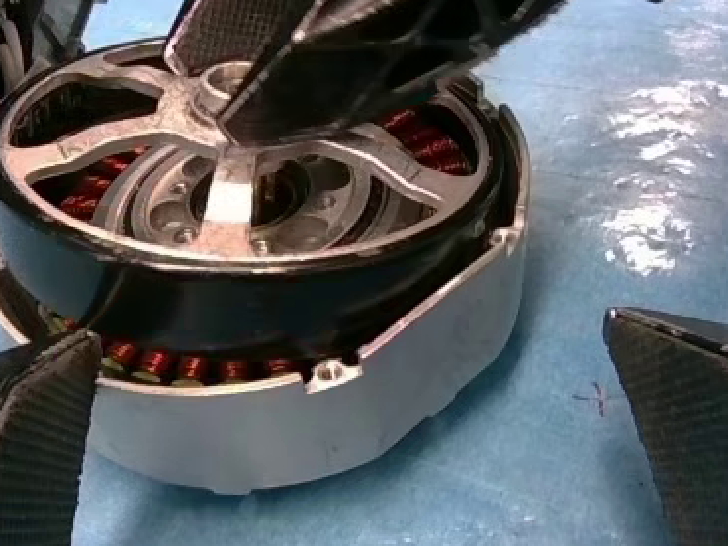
(1) Distance of the spot at pixel column 246, row 208 from the lens?
Solution: About 0.109 m
(2) The motor housing located at column 299, row 392 is how far from the camera?
Solution: About 0.105 m
(3) How far is the spot at pixel column 186, row 529 located from the motor housing located at column 299, row 392?
Solution: About 0.035 m
